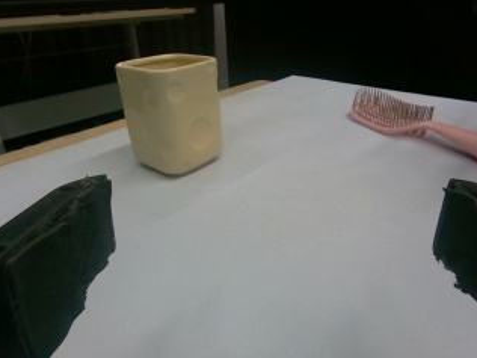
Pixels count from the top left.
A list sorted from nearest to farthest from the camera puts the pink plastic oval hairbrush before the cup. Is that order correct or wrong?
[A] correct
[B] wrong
[B] wrong
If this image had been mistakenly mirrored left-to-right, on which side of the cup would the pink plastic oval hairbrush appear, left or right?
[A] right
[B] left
[B] left
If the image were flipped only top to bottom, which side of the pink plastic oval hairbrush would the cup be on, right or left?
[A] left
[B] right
[A] left
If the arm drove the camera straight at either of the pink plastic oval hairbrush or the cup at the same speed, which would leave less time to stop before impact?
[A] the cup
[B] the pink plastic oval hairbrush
[A] the cup
